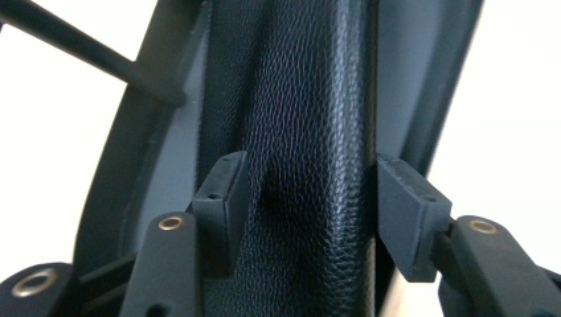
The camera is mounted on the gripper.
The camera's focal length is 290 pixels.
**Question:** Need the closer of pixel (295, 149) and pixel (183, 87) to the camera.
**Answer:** pixel (295, 149)

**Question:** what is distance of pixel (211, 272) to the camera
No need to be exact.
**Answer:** about 3 inches

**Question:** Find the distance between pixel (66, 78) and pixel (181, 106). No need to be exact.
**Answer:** about 5 inches

